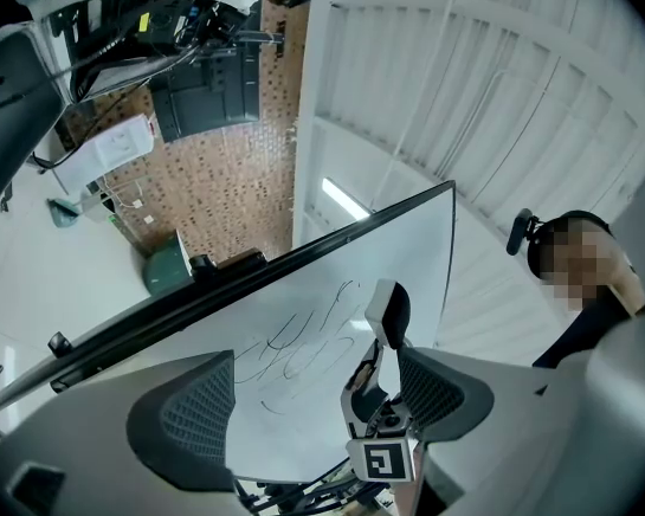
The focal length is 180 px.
> Which would the camera see as farther away: the brown speckled wall at (x=224, y=180) or pixel (x=339, y=385)?
brown speckled wall at (x=224, y=180)
> Which one is closer to the lens, pixel (x=324, y=139) or pixel (x=256, y=397), in this image?
pixel (x=256, y=397)
> Would you say pixel (x=189, y=335) or the strip light at (x=342, y=198) is farther from the camera?
strip light at (x=342, y=198)
> Is pixel (x=376, y=165) or pixel (x=342, y=343) the nearer one?
pixel (x=342, y=343)
> If I'm looking through this camera, how far away is pixel (x=449, y=129), in metres?
1.149
> The brown speckled wall at (x=224, y=180) is how far from the strip light at (x=342, y=198), in metres?
1.503
